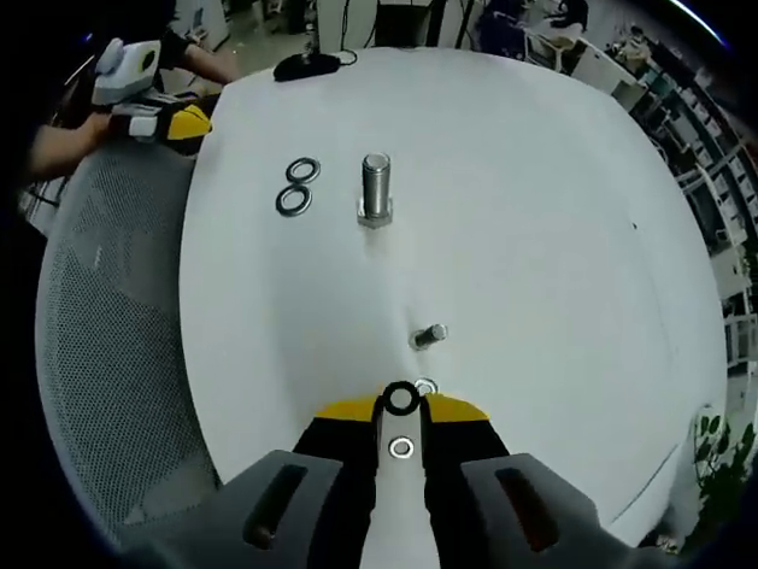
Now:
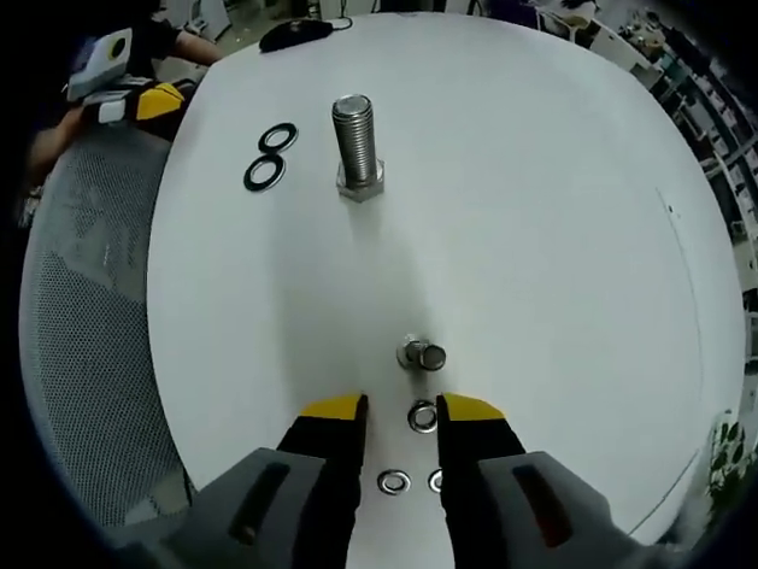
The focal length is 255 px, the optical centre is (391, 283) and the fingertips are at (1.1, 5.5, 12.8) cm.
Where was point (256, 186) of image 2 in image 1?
[286, 211]
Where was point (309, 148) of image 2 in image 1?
[330, 181]
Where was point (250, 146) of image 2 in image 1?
[277, 175]
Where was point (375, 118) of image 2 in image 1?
[391, 169]
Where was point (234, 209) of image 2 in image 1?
[267, 231]
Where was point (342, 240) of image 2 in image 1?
[361, 258]
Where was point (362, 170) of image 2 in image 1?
[377, 206]
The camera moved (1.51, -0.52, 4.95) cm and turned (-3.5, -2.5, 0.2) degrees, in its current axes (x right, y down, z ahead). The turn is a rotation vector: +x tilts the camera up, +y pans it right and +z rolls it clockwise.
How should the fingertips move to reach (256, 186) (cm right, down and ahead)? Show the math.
In image 1: (286, 211)
Lens distortion: too large to triangulate
Depth ≈ 16.0 cm
Right of the camera ≈ -10.1 cm
Down from the camera ≈ -7.3 cm
From the fingertips = (right, down, depth) - fingertips = (-10.1, -7.3, 16.0) - (1.1, 5.5, 12.8) = (-11.2, -12.8, 3.2) cm
Is that point where the fingertips would close? no
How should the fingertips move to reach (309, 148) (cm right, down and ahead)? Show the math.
In image 1: (330, 181)
Lens distortion: too large to triangulate
Depth ≈ 16.8 cm
Right of the camera ≈ -6.3 cm
Down from the camera ≈ -10.4 cm
From the fingertips = (right, down, depth) - fingertips = (-6.3, -10.4, 16.8) - (1.1, 5.5, 12.8) = (-7.4, -15.9, 4.0) cm
Is that point where the fingertips would close? no
